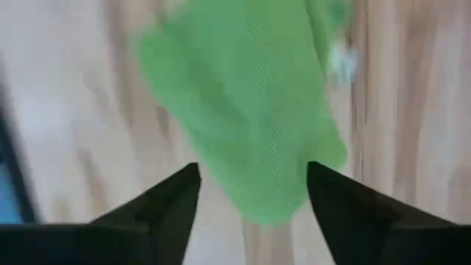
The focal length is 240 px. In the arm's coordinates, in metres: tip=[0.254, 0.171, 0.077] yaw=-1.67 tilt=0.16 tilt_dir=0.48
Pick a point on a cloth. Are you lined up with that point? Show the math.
Cloth: at (243, 110)
Where the gripper would land: (258, 157)
Offset right in the picture ≈ -0.009 m
Offset up in the picture ≈ 0.025 m
Picture right, in the arm's axes = (cos(yaw), sin(yaw)) = (cos(-1.67), sin(-1.67)) = (-0.099, -0.995)
Picture up, in the arm's axes = (-sin(yaw), cos(yaw)) = (0.995, -0.099)
Move = offset right × picture right + offset up × picture up = -0.009 × (-0.099, -0.995) + 0.025 × (0.995, -0.099) = (0.026, 0.006) m
Goal = tip + move = (0.254, 0.171) + (0.026, 0.006) = (0.280, 0.177) m
Length of the move = √(0.026² + 0.006²) = 0.027 m
Lined up (within 0.02 m)? 0.027 ≥ 0.02, so no
